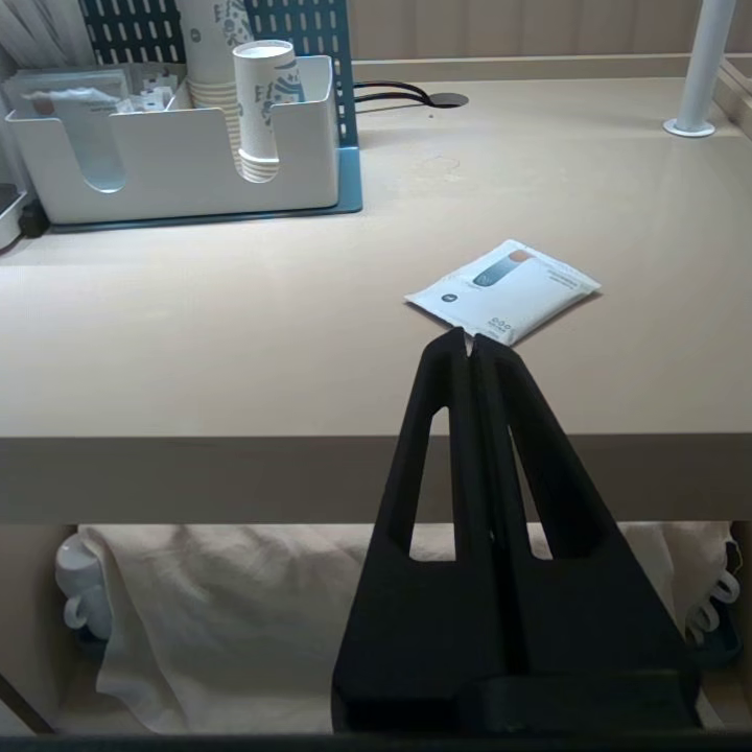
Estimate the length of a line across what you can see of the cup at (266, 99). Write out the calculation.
Actual span ≈ 5.7 cm
Edges: (239, 102), (303, 96)
Span in the image = sqrt((303 - 239)^2 + (102 - 96)^2) = 64 px
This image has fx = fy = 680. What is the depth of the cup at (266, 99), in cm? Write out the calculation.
Depth = focal length * actual span / span in the image = 680 * 5.7 / 64 = 60.6 cm
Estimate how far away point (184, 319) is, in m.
0.54
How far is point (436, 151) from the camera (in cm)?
78.0
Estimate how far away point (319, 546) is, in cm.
77.1
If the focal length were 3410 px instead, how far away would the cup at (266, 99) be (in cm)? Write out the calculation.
Depth = focal length * actual span / span in the image = 3410 * 5.7 / 64 = 303.7 cm
